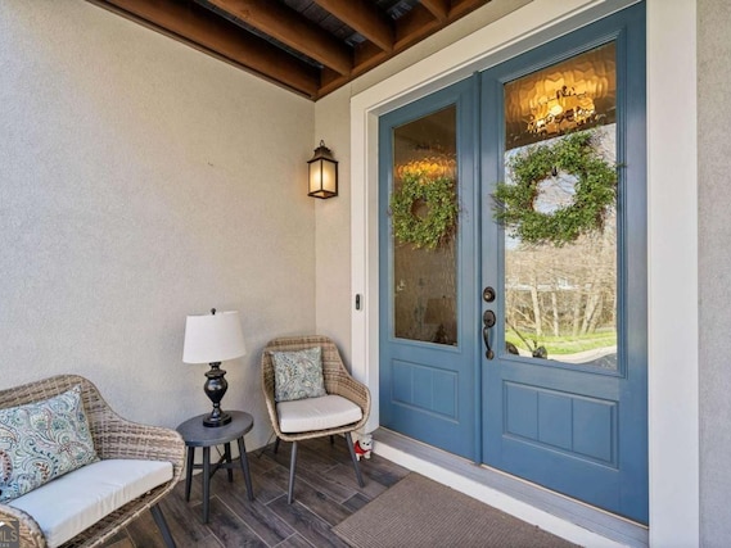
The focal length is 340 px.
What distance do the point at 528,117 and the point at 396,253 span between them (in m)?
1.24

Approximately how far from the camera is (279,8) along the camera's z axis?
89.6 inches

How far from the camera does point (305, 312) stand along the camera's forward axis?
303 centimetres

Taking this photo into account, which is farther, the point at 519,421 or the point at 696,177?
the point at 519,421

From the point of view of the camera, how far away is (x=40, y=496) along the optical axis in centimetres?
129

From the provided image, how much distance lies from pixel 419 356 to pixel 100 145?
8.09 ft

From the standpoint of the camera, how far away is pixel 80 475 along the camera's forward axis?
4.70 feet

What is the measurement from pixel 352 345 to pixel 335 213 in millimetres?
1130

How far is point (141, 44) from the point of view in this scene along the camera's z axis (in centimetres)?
212

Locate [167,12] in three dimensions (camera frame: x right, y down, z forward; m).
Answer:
(-1.26, -1.67, 2.13)

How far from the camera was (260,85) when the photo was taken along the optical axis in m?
2.72

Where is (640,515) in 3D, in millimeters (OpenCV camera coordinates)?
(1315, 1161, 1728)

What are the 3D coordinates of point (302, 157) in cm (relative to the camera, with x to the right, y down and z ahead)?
(-57, -104, 303)

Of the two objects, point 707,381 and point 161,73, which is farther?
point 161,73

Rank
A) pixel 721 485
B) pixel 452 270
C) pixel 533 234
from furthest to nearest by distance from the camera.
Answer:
pixel 452 270, pixel 533 234, pixel 721 485

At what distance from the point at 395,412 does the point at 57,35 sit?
321 centimetres

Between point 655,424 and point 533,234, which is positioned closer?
point 655,424

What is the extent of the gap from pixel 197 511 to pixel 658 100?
311 centimetres

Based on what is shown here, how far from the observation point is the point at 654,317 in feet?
5.24

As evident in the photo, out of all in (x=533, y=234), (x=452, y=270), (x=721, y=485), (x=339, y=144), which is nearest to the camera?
(x=721, y=485)

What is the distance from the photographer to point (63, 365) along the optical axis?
1.79 m

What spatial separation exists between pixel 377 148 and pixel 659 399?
2340 millimetres

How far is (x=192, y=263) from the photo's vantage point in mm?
2305
